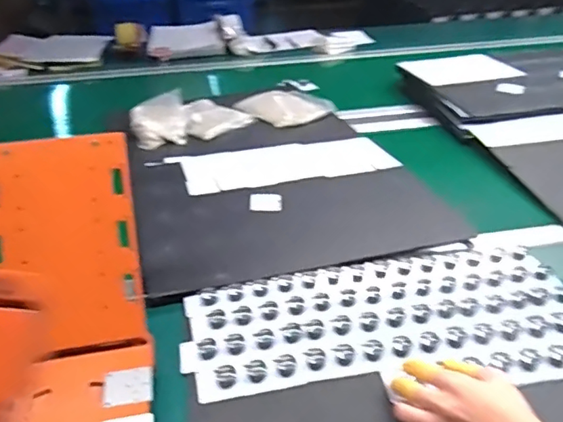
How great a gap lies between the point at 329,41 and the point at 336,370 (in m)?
1.280

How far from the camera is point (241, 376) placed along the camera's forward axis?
0.580 metres

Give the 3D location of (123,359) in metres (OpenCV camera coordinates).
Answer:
(-0.173, 0.162, 0.575)

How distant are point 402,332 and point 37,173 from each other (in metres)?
0.458

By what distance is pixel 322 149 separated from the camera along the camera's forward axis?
1.012 metres

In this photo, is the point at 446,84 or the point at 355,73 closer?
the point at 446,84

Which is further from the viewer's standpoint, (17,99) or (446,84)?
(17,99)

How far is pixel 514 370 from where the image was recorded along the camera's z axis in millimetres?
586

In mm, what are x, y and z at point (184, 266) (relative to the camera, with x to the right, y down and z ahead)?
(-136, 78, 739)

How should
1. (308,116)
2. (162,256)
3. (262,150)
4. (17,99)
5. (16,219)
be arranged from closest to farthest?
1. (16,219)
2. (162,256)
3. (262,150)
4. (308,116)
5. (17,99)

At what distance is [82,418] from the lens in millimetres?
508

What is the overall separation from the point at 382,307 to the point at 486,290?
0.143m

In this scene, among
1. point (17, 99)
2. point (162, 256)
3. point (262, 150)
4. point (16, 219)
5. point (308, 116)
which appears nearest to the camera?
point (16, 219)

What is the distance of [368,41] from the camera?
1.694 metres

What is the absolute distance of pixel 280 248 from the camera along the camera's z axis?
0.800 metres

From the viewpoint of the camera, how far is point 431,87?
123.0cm

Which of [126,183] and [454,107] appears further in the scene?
[454,107]

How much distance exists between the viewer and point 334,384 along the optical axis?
58.0 cm

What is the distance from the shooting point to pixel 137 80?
5.005 ft

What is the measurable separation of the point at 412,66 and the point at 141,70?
76.0cm

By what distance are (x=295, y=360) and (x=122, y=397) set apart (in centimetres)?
18.9

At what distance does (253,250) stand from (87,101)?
0.944 meters

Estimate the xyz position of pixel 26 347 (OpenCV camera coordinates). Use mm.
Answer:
(-105, 56, 214)
